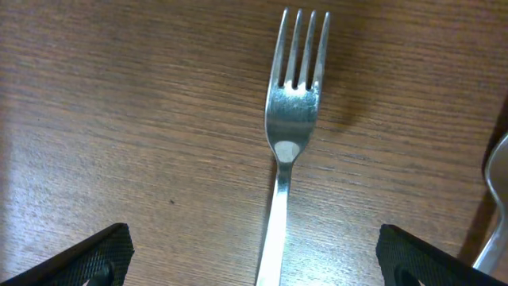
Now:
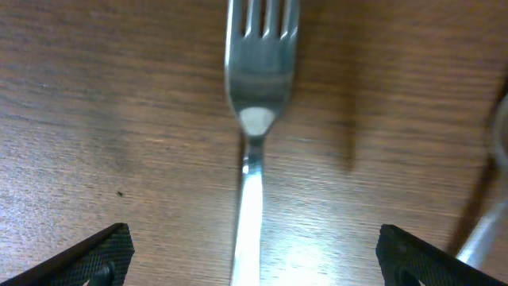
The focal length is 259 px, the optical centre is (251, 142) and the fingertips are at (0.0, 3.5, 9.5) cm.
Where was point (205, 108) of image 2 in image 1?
[247, 138]
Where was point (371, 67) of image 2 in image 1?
[381, 113]
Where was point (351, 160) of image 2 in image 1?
[362, 188]
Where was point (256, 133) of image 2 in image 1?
[286, 160]
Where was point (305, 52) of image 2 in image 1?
[328, 100]
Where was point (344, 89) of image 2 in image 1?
[359, 129]
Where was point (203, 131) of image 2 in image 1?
[243, 156]
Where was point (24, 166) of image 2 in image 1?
[102, 174]
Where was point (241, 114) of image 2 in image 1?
[275, 145]
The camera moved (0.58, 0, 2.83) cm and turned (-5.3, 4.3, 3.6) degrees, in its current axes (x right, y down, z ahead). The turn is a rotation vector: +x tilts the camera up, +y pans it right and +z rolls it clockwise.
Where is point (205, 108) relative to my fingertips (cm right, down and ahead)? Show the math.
In image 1: (247, 138)
Lens distortion: small
With the camera's turn undone = (247, 138) rotated by (5.3, -4.3, -3.6) degrees = (226, 115)
Disparity in x = 226 − 205 = 21 px
Pixels from centre = 226 − 251 = -25 px
Depth = (focal length × move right − pixels from centre × move ahead) / disparity = (259 × 0.58 − (-25) × 2.83) / 21 = (150.22 − (-70.75)) / 21 = 220.97 / 21 = 10.5 cm
Right of the camera = (x − centre x) × depth / focal length = (205 − 251) × 10.5 / 259 = -1.9 cm
Down from the camera = (y − centre y) × depth / focal length = (108 − 142) × 10.5 / 259 = -1.4 cm
Offset = (right, down, depth) − fingertips = (-1.9, -1.4, 10.5) − (0.0, 3.5, 9.5) = (-1.9, -4.9, 1.0) cm
Would the fingertips close on that exact spot? no
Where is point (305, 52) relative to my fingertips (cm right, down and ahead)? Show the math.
In image 1: (328, 100)
Lens distortion: small
With the camera's turn undone = (328, 100) rotated by (5.3, -4.3, -3.6) degrees = (305, 72)
Disparity in y = 72 − 52 = 20 px
Pixels from centre = 72 − 142 = -70 px
Depth = (focal length × move down − pixels from centre × move ahead) / disparity = (259 × 0 − (-70) × 2.83) / 20 = (0 − (-198.1)) / 20 = 198.1 / 20 = 9.9 cm
Right of the camera = (x − centre x) × depth / focal length = (305 − 251) × 9.9 / 259 = 2.1 cm
Down from the camera = (y − centre y) × depth / focal length = (52 − 142) × 9.9 / 259 = -3.4 cm
Offset = (right, down, depth) − fingertips = (2.1, -3.4, 9.9) − (0.0, 3.5, 9.5) = (2.1, -6.9, 0.4) cm
Would the fingertips close on that exact spot? no
